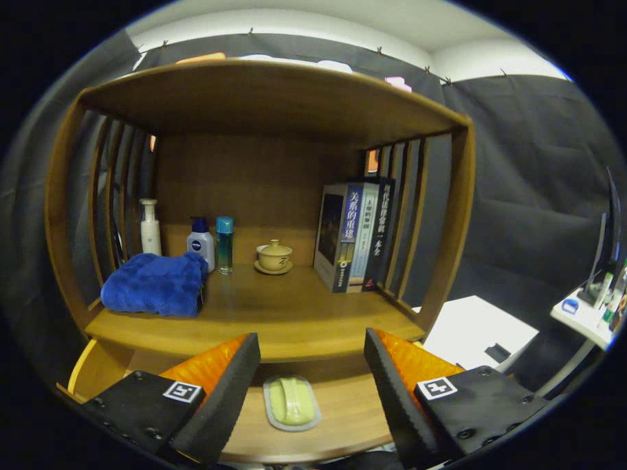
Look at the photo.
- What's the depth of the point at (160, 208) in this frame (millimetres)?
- around 485 mm
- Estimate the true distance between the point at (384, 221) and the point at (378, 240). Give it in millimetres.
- around 47 mm
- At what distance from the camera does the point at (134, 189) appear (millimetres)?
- around 369 mm
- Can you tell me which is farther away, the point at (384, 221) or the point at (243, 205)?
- the point at (243, 205)
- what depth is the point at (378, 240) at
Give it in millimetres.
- around 445 mm
